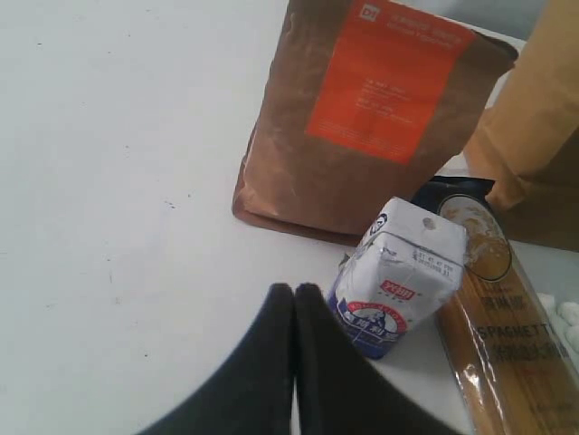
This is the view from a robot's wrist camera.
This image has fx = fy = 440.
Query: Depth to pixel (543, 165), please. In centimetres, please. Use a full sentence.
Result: In camera coordinates, pixel (543, 165) has a depth of 35.7 cm.
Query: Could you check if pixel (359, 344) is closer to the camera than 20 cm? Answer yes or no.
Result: No.
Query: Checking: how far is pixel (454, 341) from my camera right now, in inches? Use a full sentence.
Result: The distance from the camera to pixel (454, 341) is 11.6 in.
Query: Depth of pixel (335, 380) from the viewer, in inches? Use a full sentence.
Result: Pixel (335, 380) is at a depth of 2.9 in.
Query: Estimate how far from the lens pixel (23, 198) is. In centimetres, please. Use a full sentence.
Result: Pixel (23, 198) lies at roughly 29.5 cm from the camera.
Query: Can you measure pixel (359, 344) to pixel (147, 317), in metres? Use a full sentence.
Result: From pixel (359, 344) to pixel (147, 317) it is 0.128 m.
